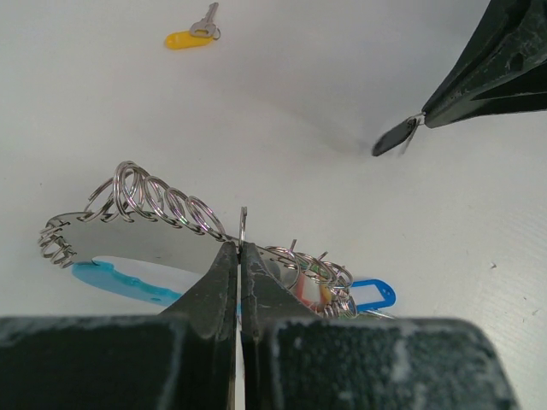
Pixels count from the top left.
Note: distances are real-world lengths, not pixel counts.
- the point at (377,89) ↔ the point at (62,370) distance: 344 mm
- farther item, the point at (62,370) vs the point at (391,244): The point at (391,244)
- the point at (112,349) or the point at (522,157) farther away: The point at (522,157)
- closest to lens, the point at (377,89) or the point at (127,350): The point at (127,350)
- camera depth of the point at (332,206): 292 mm
